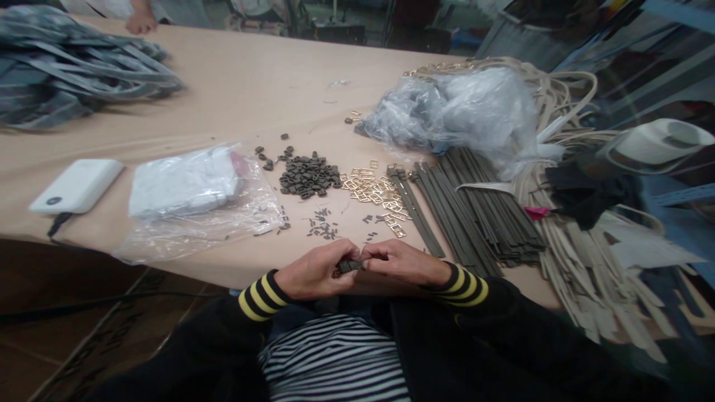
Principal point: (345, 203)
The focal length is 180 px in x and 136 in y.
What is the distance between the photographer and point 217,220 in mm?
319

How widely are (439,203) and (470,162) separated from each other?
148 mm

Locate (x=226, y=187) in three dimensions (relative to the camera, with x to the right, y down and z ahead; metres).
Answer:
(-0.214, -0.038, 0.318)

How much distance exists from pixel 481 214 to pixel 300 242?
340 mm

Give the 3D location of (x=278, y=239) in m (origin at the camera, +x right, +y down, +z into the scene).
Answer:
(-0.119, 0.083, 0.310)

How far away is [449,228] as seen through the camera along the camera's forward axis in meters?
0.332

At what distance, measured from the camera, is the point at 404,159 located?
1.387ft

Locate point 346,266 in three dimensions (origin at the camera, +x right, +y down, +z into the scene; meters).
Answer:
(0.001, 0.109, 0.231)

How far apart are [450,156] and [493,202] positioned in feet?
0.561

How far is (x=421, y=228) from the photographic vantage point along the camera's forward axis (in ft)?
1.097

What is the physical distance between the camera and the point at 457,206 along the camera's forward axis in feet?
1.153

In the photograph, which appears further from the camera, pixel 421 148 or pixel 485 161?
pixel 421 148

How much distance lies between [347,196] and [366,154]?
0.163m

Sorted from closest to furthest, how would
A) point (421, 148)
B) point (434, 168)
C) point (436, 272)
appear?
1. point (436, 272)
2. point (434, 168)
3. point (421, 148)

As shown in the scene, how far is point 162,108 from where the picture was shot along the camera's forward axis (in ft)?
1.625

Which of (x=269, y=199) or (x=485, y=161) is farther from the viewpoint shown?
(x=485, y=161)

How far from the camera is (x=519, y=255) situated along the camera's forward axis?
0.291m

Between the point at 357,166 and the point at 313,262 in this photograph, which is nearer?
the point at 313,262

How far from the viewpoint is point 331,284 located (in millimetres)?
201

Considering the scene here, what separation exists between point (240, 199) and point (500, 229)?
18.86 inches

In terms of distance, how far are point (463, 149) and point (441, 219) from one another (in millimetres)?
234

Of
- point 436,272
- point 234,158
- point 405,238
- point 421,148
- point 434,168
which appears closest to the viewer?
point 436,272

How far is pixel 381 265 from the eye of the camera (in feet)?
0.682
